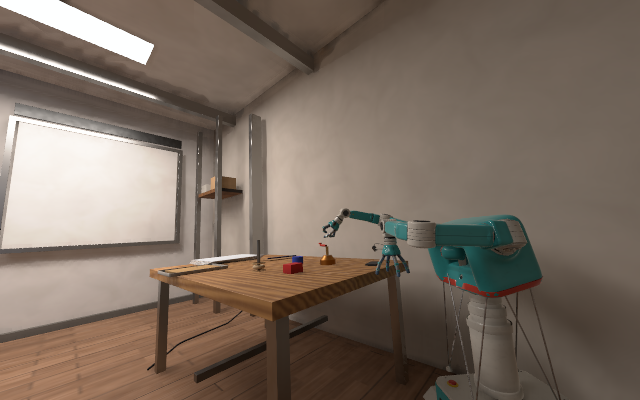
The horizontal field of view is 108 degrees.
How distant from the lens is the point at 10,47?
218.4cm

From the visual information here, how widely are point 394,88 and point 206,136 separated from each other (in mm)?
3618

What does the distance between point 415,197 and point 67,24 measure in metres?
3.456

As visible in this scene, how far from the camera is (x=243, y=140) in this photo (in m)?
3.632

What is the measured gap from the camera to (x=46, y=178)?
108.10 inches

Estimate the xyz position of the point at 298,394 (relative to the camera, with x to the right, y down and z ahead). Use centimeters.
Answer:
(-12.9, 117.1, 139.6)

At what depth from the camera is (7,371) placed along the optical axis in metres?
1.819

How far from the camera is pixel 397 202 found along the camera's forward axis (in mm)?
1866

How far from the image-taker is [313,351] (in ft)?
6.214

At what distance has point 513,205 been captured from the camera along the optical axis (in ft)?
4.527

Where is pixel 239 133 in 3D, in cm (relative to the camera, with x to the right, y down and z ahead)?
(-129.7, -107.1, 373.6)

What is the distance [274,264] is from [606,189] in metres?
1.920

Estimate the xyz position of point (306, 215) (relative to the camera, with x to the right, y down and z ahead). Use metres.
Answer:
(-0.149, 0.171, 2.562)

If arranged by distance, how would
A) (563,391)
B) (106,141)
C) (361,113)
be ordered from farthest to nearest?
1. (106,141)
2. (361,113)
3. (563,391)

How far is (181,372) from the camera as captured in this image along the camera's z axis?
168.7 cm

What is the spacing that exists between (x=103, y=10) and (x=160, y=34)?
1.368 feet

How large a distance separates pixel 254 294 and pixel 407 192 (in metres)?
1.392

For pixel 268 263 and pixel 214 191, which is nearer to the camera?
pixel 268 263

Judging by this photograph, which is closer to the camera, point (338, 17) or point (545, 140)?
point (545, 140)

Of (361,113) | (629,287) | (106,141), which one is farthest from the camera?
(106,141)

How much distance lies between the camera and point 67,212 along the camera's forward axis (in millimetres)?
2835

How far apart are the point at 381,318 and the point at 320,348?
57.0 centimetres
